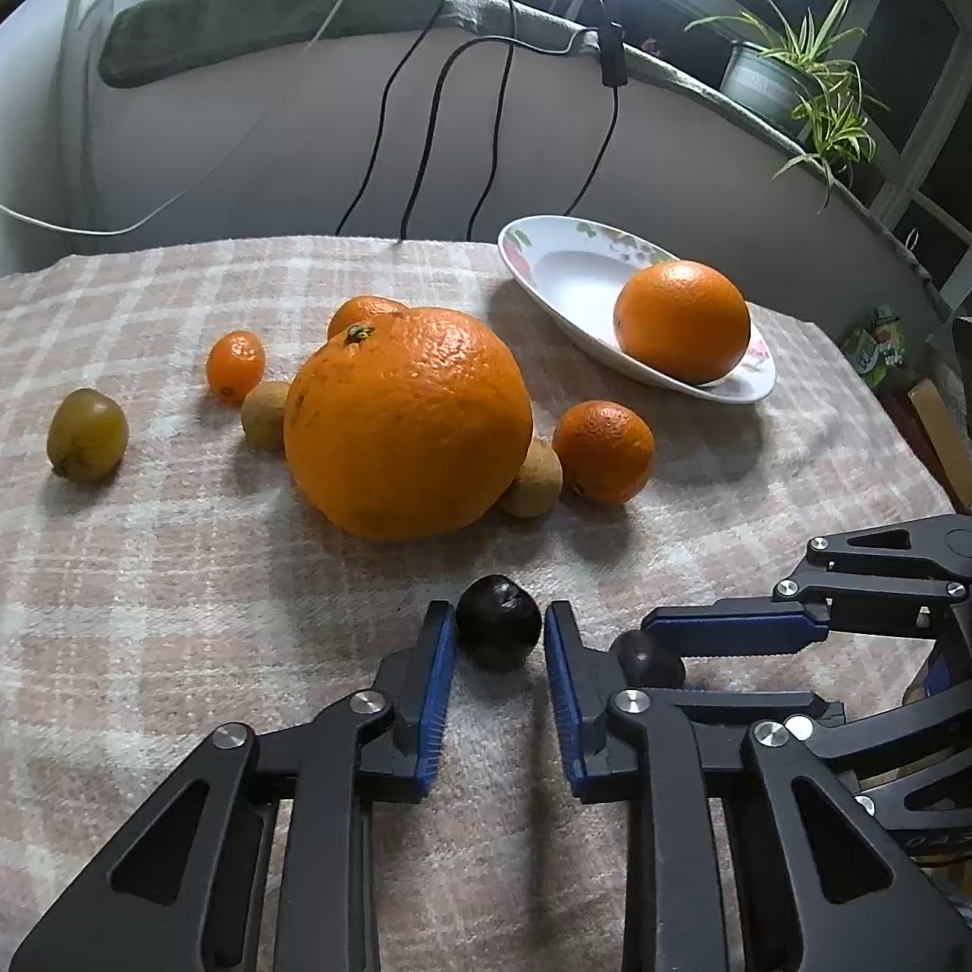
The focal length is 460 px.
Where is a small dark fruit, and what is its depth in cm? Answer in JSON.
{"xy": [496, 632], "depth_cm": 11.4}
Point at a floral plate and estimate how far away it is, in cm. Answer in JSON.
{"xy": [562, 262], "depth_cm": 26.1}
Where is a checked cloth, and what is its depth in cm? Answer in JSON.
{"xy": [136, 599], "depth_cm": 10.2}
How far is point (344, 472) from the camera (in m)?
0.11
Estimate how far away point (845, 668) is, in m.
0.16
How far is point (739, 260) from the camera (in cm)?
49.7
